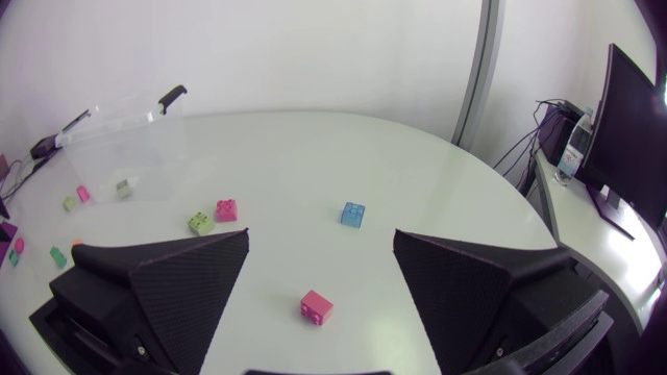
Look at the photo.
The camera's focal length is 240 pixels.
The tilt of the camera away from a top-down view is 51°.
